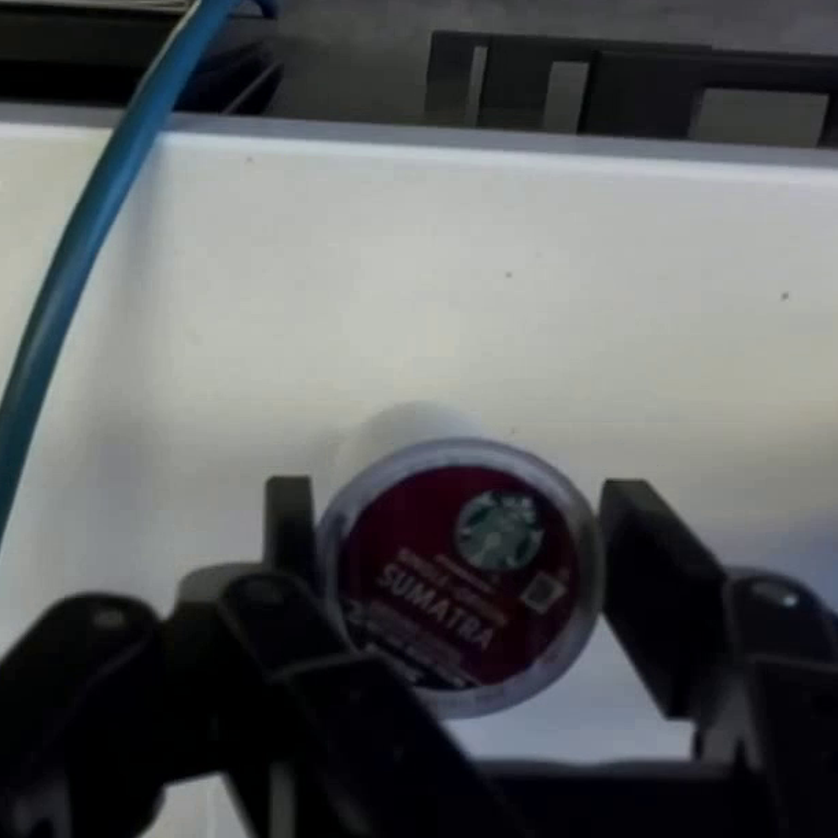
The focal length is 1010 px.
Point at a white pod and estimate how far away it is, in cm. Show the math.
Pixel: (465, 572)
Edge pixels: (359, 473), (576, 660)
Apparent size = √((576 − 359)² + (660 − 473)²) = 286 px
True size ≈ 4.8 cm
Depth = focal length × true size / apparent size = 1010 × 4.8 / 286 = 17.0 cm
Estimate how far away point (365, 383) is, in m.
0.239
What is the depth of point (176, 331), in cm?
23.7
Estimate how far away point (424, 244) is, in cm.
22.6
